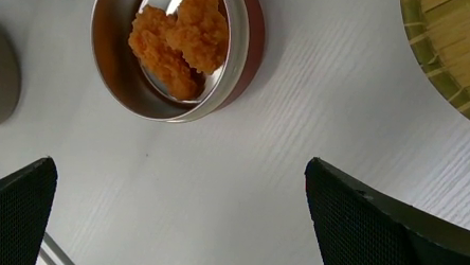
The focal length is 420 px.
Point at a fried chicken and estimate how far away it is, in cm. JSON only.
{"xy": [151, 25], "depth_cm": 28.2}
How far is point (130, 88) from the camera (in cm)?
30.9
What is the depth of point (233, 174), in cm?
31.0
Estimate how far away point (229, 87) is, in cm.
25.8
